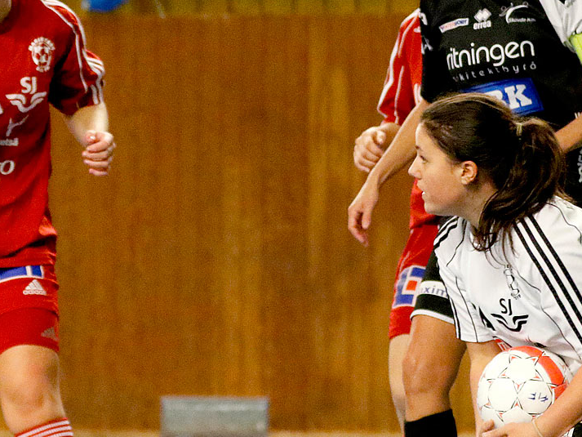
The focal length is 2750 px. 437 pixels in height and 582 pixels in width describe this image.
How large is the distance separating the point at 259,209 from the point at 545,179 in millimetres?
10825

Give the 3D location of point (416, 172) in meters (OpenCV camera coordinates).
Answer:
(0.28, -0.10, 6.20)

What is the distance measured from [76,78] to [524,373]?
5.72 ft

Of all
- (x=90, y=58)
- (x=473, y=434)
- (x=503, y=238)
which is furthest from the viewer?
(x=473, y=434)

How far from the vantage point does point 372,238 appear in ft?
54.4

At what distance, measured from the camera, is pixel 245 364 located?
1682 cm

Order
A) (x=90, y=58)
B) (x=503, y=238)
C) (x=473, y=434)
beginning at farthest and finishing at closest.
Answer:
1. (x=473, y=434)
2. (x=90, y=58)
3. (x=503, y=238)

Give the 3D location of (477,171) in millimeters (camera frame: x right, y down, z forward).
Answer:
(412, -103, 6087)

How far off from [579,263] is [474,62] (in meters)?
1.30

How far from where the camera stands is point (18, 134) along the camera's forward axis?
7025 millimetres

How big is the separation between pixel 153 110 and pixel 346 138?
123 cm

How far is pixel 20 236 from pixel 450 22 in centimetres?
127

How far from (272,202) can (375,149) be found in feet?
29.8

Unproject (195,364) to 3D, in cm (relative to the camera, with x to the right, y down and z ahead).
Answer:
(-58, 89, 1685)

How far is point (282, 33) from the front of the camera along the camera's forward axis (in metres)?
16.9

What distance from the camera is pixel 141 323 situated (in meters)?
16.9

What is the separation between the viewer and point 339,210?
1672 cm

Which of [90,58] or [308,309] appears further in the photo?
[308,309]

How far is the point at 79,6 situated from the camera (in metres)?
17.8

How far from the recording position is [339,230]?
16737mm

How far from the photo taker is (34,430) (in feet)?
21.8

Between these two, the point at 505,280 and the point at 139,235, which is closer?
the point at 505,280
